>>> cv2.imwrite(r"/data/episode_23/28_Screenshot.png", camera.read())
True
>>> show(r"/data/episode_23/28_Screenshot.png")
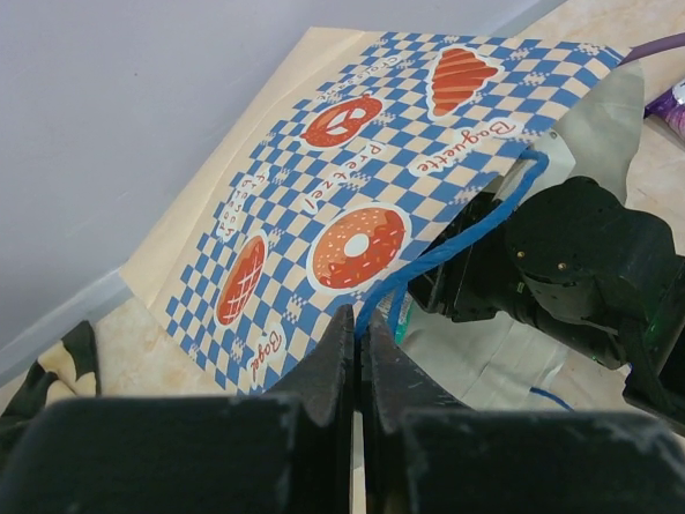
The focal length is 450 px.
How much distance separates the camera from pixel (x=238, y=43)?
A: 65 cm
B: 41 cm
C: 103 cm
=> B
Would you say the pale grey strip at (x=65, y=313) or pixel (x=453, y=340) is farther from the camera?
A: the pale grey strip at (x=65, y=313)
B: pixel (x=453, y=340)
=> A
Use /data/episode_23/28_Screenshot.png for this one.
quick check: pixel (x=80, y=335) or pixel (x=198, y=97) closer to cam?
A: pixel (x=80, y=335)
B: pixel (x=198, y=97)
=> B
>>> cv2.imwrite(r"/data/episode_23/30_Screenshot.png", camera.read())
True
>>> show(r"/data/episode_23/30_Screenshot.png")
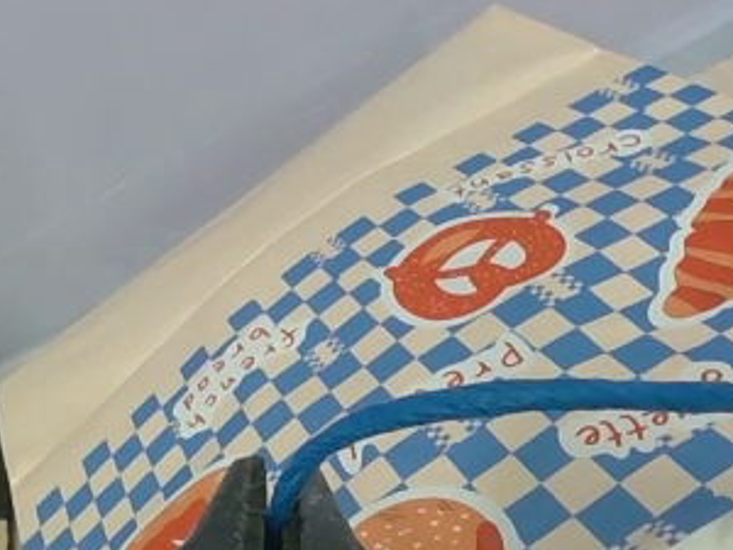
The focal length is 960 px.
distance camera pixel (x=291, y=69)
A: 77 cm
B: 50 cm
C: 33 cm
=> B
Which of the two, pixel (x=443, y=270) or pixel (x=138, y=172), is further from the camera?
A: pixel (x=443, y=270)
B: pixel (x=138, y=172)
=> B
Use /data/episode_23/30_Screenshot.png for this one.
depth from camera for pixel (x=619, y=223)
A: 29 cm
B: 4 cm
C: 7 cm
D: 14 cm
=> A
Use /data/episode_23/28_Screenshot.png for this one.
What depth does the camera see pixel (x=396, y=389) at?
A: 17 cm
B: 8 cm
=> B
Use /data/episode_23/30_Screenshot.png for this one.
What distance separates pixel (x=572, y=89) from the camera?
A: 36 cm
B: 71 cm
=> A
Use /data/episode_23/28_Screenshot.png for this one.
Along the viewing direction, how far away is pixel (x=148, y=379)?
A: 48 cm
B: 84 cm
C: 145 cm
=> A
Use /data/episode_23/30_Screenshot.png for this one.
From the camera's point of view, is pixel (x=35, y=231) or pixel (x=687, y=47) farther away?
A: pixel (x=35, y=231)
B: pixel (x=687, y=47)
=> B
